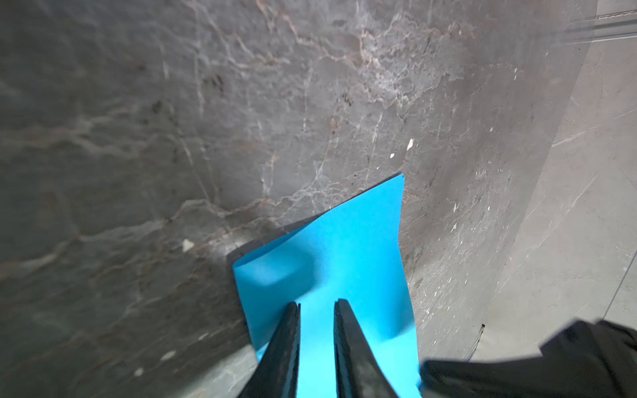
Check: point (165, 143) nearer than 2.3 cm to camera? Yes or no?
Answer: no
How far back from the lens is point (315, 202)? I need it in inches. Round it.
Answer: 4 in
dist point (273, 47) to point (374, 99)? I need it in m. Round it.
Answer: 0.05 m
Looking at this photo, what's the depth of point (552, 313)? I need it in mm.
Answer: 551 mm
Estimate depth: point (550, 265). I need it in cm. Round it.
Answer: 55 cm
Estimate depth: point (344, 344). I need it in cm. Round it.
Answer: 8 cm
